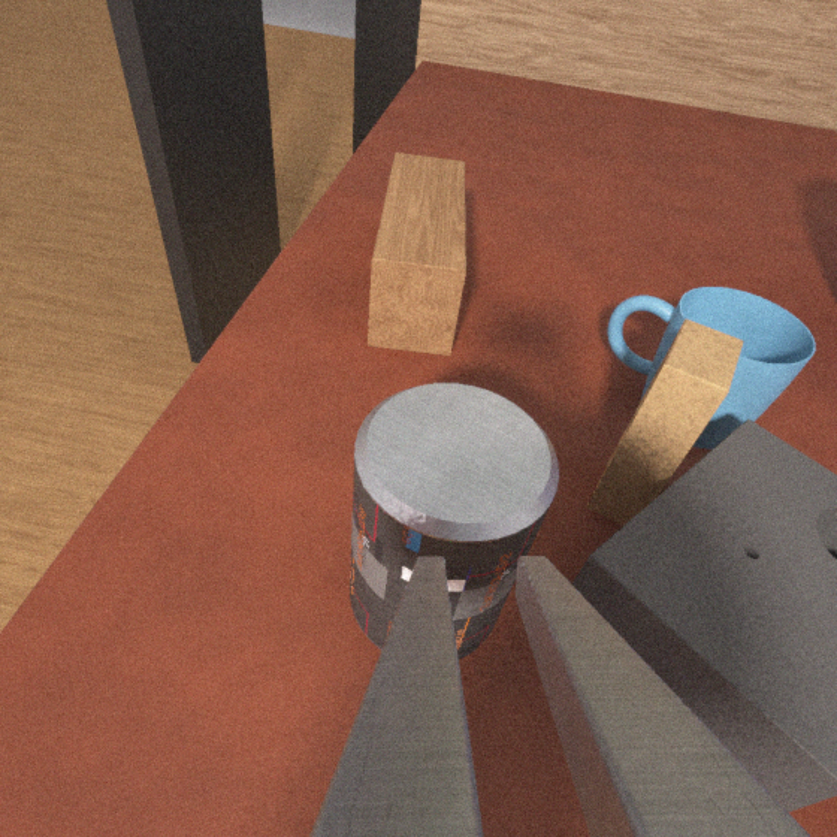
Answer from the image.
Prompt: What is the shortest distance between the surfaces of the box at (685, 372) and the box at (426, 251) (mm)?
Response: 134 millimetres.

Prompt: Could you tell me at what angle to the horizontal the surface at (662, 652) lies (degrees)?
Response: 90 degrees.

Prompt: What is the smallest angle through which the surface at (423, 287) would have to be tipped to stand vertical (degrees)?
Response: 0 degrees.

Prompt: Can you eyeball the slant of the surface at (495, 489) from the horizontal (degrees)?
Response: 0 degrees.

